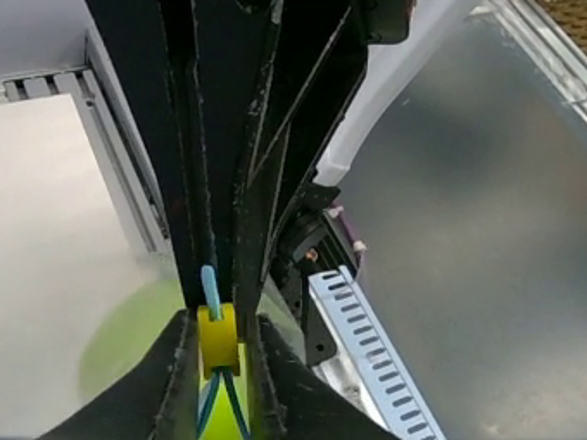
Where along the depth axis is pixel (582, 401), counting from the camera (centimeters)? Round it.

roughly 58 centimeters

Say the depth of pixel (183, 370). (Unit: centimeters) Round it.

roughly 11 centimeters

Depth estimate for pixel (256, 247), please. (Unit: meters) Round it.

roughly 0.15 meters

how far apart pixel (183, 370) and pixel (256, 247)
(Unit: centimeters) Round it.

roughly 5 centimeters

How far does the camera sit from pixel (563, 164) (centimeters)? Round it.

roughly 75 centimeters

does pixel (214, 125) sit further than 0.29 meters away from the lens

no

